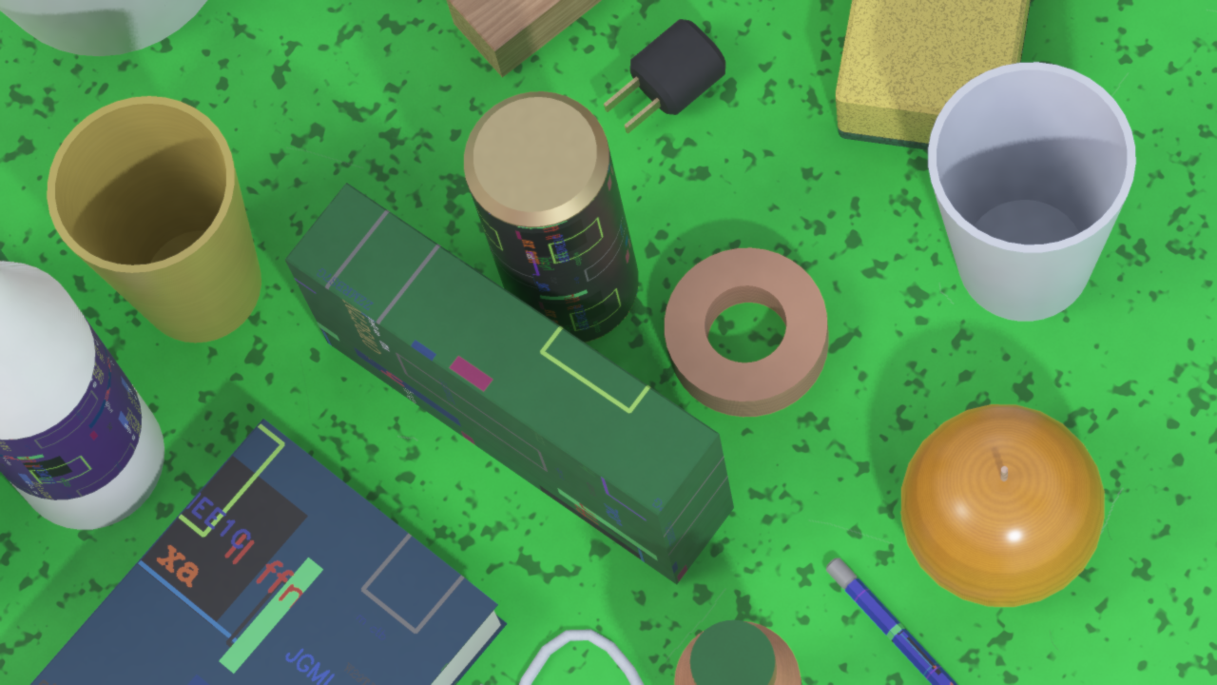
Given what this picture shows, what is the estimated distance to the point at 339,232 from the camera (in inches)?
48.47

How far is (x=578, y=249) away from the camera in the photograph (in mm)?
1216

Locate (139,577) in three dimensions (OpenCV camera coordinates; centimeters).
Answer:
(-17.9, 9.0, 126.2)

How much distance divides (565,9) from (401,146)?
0.285 feet

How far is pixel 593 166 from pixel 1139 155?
25.0 centimetres

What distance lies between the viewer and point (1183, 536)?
1.259m

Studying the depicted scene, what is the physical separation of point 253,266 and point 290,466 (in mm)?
85

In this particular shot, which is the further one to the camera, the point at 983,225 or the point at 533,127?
the point at 983,225

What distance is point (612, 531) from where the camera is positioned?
49.72 inches

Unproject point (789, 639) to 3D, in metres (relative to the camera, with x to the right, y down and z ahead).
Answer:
(0.069, 0.113, 1.260)

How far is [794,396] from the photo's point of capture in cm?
128.5

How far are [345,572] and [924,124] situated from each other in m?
0.286

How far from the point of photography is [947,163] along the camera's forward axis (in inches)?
48.67

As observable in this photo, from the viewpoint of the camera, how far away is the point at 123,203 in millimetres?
1293

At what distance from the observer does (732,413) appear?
1.289 m
